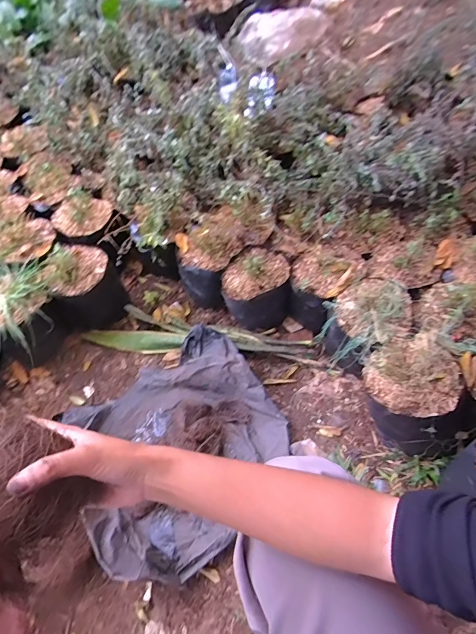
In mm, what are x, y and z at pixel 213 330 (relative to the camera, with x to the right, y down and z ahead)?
(-60, 32, 903)

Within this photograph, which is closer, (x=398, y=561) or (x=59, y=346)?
(x=398, y=561)

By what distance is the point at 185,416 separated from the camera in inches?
31.13

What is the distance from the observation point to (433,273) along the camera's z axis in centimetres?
76.3

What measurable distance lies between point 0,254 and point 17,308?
179 mm

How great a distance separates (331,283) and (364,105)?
2.093 ft

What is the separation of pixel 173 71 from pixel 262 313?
81.6cm

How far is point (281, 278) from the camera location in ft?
2.73

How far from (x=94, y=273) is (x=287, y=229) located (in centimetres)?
46.0

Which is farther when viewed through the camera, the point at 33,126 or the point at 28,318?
the point at 33,126

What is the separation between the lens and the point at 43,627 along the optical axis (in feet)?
2.12

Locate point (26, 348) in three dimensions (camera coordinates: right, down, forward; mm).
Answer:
(-440, 66, 770)

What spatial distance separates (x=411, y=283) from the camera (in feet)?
2.51

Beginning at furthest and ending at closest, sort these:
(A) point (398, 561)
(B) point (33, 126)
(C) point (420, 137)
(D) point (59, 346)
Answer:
(B) point (33, 126)
(D) point (59, 346)
(C) point (420, 137)
(A) point (398, 561)

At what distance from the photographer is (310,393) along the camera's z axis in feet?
2.73

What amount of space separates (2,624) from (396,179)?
2.996 feet

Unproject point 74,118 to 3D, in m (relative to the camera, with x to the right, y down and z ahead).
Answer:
(-0.459, -0.557, 1.039)

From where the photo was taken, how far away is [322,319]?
0.81 meters

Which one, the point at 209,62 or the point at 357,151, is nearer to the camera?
the point at 357,151

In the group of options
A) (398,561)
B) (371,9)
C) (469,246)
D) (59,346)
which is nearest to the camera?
(398,561)

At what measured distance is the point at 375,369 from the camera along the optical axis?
0.65 m

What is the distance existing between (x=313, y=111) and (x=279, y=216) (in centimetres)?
30.9

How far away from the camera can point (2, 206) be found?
959 mm
